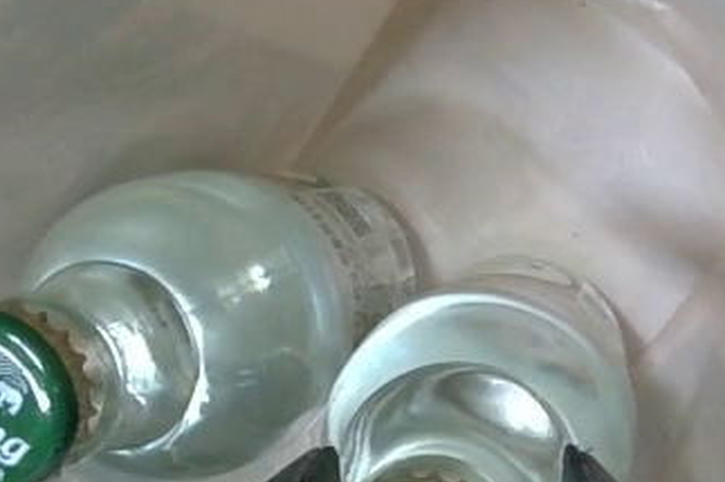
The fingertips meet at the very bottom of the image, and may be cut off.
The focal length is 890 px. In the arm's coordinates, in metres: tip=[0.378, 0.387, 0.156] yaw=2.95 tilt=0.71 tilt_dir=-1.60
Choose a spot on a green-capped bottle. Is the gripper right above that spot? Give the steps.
Green-capped bottle: at (187, 314)
Where the gripper would land: (445, 469)
Offset right in the image ~ -0.046 m
Offset up in the image ~ 0.026 m
Image right, in the arm's axes = (cos(yaw), sin(yaw)) = (cos(2.95), sin(2.95)) = (-0.982, 0.190)
Image up, in the arm's axes = (-sin(yaw), cos(yaw)) = (-0.190, -0.982)
Move = offset right * image right + offset up * image up = -0.046 * (-0.982, 0.190) + 0.026 * (-0.190, -0.982) = (0.040, -0.034) m
Target = tip + move = (0.378, 0.387) + (0.040, -0.034) = (0.418, 0.353) m
Distance to move = sqrt(0.040**2 + (-0.034)**2) = 0.052 m
Lined up (within 0.02 m)? 0.052 >= 0.02, so no
